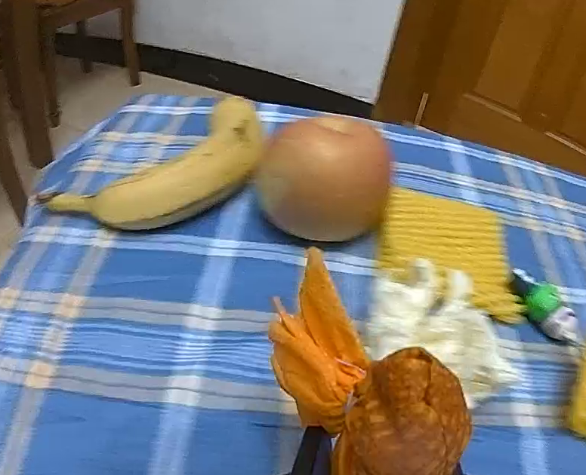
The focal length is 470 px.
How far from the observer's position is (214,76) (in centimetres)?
168.2

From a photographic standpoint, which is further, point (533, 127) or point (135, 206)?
point (533, 127)

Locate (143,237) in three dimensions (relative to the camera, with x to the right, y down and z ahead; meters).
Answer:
(-0.080, -0.002, 0.241)

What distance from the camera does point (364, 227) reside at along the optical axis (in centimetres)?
23.6

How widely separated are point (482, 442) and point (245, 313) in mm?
119

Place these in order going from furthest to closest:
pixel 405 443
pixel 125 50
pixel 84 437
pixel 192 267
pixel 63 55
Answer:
1. pixel 63 55
2. pixel 125 50
3. pixel 192 267
4. pixel 84 437
5. pixel 405 443

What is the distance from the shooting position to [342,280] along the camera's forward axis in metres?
0.231

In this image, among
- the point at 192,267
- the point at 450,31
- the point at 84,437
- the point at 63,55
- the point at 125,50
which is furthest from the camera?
the point at 63,55

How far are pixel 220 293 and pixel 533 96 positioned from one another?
58.56 inches

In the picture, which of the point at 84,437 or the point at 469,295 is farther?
the point at 469,295

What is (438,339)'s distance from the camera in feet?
0.543

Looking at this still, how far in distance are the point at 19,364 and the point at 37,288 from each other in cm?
4.4

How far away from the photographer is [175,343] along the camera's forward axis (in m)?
0.193

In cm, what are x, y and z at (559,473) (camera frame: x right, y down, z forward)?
(11.3, 9.9, 15.6)

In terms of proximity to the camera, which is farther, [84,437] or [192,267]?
[192,267]

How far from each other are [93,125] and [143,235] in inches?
56.66

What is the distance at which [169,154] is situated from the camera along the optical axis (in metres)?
0.303

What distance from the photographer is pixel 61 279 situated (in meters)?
0.214

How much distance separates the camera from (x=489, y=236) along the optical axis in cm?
25.4

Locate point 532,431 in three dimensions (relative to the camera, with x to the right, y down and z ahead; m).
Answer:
(0.104, 0.084, 0.172)

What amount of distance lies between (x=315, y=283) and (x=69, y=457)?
11.9cm

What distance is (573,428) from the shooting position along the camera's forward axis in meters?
0.164

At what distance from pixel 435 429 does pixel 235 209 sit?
0.204 meters
